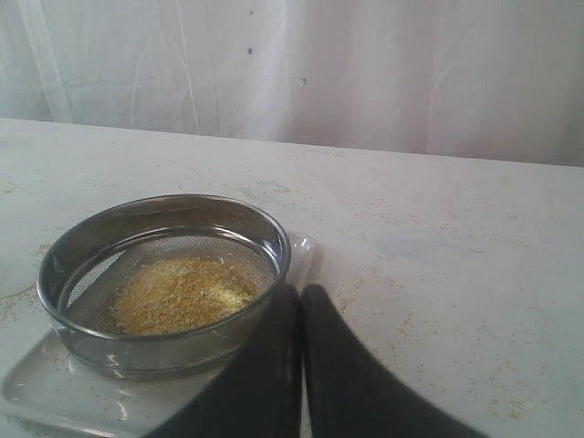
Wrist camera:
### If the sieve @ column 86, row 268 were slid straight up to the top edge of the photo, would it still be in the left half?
yes

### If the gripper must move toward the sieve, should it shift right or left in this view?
left

